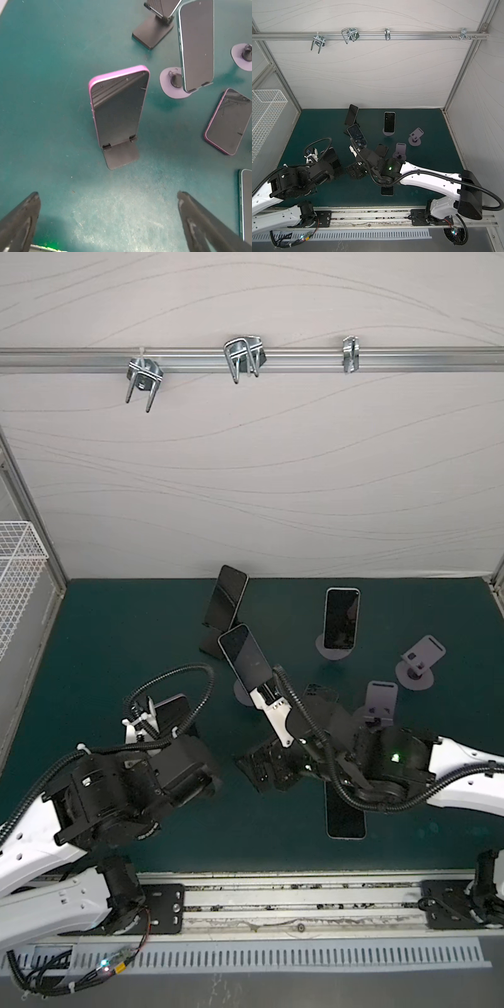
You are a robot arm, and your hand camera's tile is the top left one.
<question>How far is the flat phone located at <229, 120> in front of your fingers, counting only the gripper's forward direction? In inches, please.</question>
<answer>9.0 in</answer>
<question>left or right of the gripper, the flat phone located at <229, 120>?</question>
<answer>right</answer>
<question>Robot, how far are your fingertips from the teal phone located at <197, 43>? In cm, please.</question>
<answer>30.0 cm</answer>
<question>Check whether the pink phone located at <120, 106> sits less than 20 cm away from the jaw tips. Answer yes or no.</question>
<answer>yes</answer>
